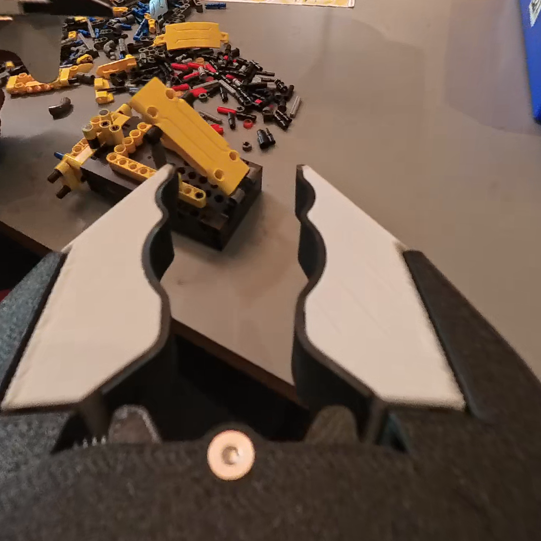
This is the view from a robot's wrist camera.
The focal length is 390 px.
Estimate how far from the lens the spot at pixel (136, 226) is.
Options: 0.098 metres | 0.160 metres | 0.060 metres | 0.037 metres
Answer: 0.098 metres
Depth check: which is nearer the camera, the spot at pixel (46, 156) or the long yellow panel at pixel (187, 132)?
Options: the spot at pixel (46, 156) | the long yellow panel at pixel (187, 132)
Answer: the long yellow panel at pixel (187, 132)
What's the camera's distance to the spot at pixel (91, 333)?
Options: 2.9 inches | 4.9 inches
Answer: 2.9 inches
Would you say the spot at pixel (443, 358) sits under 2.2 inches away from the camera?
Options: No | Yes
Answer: No
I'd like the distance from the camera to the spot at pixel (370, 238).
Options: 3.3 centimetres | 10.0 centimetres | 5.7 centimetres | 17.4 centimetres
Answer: 10.0 centimetres
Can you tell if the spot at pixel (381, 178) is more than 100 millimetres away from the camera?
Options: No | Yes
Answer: Yes
